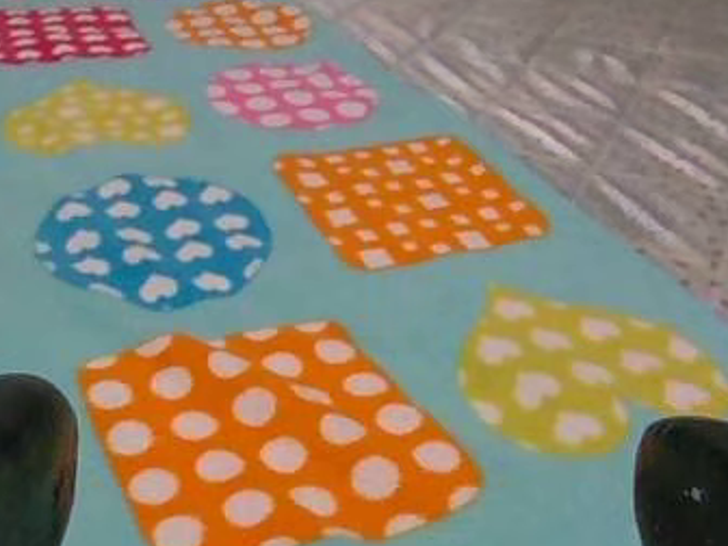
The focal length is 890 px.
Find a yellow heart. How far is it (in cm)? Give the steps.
Position in the image: (547, 367)
Opposite edges: (461, 355), (721, 413)
Apparent span = √((721 − 461)² + (413 − 355)²) = 266 px
Real span ≈ 11.9 cm
Depth = focal length × real span ÷ apparent span = 890 × 11.9 ÷ 266 = 39.8 cm
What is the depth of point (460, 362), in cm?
41.6
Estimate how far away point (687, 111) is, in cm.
69.9
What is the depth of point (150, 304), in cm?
44.1
